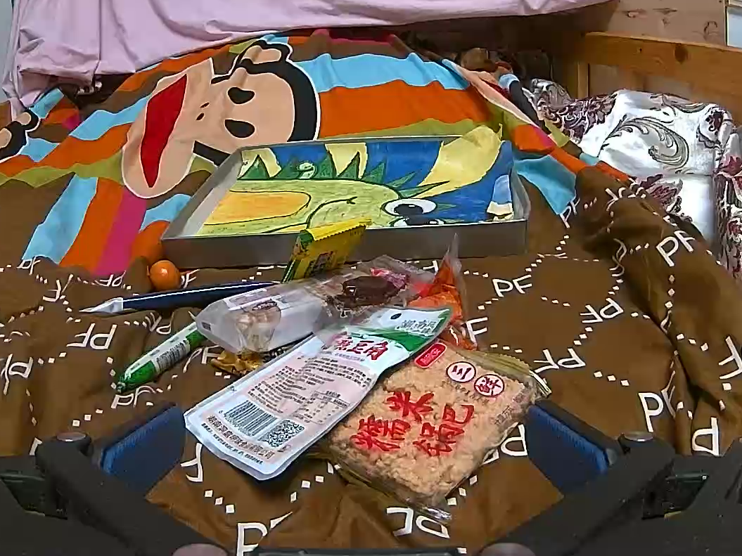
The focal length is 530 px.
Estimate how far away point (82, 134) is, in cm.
71.9
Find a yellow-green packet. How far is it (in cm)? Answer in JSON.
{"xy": [323, 248], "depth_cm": 36.4}
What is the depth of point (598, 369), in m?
0.28
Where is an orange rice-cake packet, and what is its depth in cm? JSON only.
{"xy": [430, 416], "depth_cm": 25.3}
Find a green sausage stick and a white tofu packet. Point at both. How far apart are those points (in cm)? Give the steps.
Green sausage stick: at (158, 357), depth ≈ 33.8 cm
White tofu packet: at (310, 382), depth ≈ 29.8 cm
Difference across the image ≈ 10.8 cm
Depth difference = 33.8 - 29.8 = 4.0 cm
Distance = √(difference across the image² + depth difference²) = √(10.8² + 4.0²) = 11.5 cm
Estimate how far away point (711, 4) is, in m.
0.47
